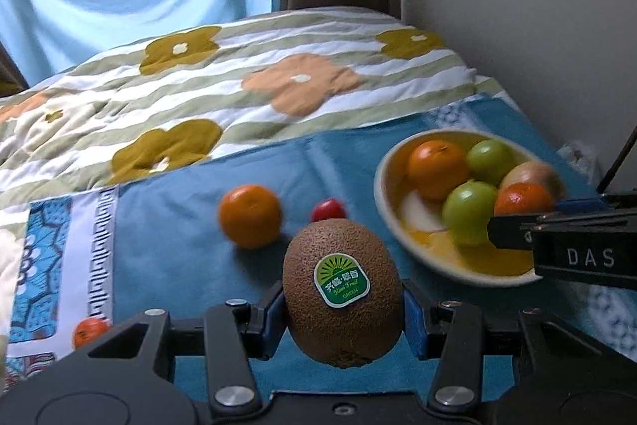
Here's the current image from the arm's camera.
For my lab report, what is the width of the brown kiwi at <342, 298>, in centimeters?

4.1 cm

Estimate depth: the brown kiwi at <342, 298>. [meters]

0.121 m

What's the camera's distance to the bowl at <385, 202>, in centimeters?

32.0 cm

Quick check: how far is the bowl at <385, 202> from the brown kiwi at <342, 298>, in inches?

8.0 in

